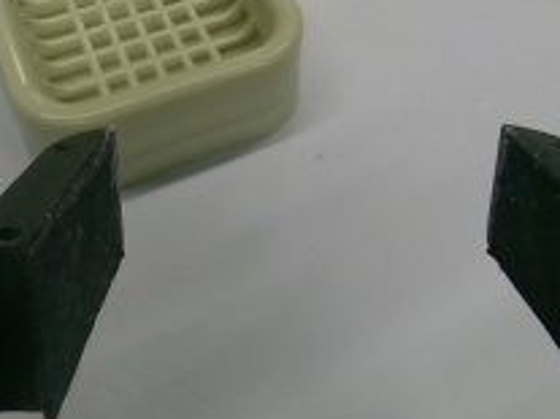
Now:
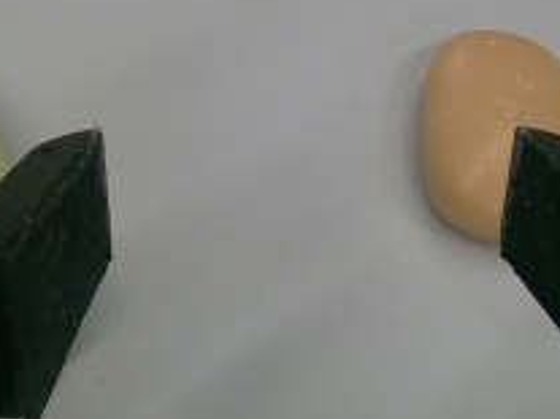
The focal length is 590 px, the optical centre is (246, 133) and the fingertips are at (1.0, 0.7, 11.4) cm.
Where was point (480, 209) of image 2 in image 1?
out of view
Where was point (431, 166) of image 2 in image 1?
out of view
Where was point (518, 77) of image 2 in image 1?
out of view
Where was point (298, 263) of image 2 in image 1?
[516, 91]
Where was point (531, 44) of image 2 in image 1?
out of view
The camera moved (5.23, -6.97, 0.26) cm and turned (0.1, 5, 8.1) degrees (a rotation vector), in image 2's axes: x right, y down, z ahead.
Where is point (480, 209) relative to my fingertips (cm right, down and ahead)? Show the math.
Same point in image 1: out of view, so can't triangulate
Depth by eye ~ 19.6 cm
Right of the camera = (x - centre x) * depth / focal length = (480 - 246) * 19.6 / 590 = 7.8 cm
Down from the camera = (y - centre y) * depth / focal length = (209 - 133) * 19.6 / 590 = 2.5 cm
Offset = (right, down, depth) - fingertips = (7.8, 2.5, 19.6) - (1.0, 0.7, 11.4) = (6.8, 1.8, 8.2) cm
Between the fingers? no
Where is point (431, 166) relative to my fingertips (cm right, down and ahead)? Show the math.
Same point in image 1: out of view, so can't triangulate
Depth by eye ~ 20.7 cm
Right of the camera = (x - centre x) * depth / focal length = (431 - 246) * 20.7 / 590 = 6.5 cm
Down from the camera = (y - centre y) * depth / focal length = (166 - 133) * 20.7 / 590 = 1.2 cm
Offset = (right, down, depth) - fingertips = (6.5, 1.2, 20.7) - (1.0, 0.7, 11.4) = (5.5, 0.5, 9.3) cm
Between the fingers? no
